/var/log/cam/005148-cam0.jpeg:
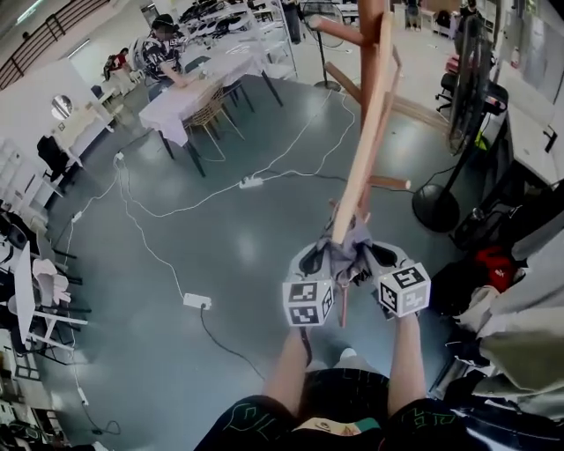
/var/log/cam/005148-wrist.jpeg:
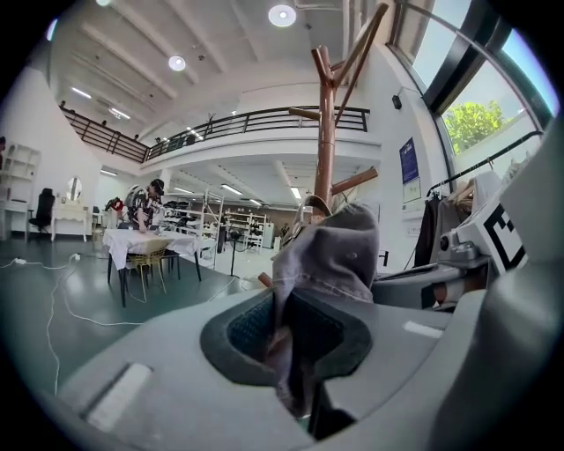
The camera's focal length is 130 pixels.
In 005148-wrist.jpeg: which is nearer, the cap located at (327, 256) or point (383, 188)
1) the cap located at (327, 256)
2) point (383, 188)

1

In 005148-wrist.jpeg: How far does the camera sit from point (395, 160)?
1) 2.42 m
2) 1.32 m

2

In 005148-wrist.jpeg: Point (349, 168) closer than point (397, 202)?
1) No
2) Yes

1

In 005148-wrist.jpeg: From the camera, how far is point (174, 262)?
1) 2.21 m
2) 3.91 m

1

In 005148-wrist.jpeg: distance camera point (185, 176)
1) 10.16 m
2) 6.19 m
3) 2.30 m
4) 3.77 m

4

